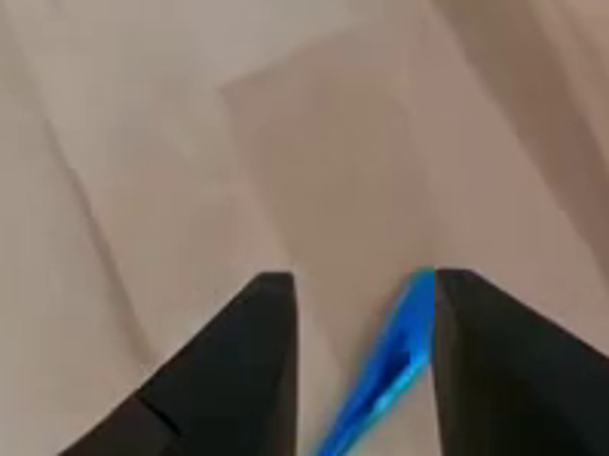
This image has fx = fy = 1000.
what depth is the spot at <307, 439> at Answer: Roughly 281 mm
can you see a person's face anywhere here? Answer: no, there's no face in view.
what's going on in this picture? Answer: a shiny, slender blue object is between two dark gripper fingers, over a blurry beige and brown surface.
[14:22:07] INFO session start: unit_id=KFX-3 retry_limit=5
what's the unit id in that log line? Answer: the unit id is KFX-3.
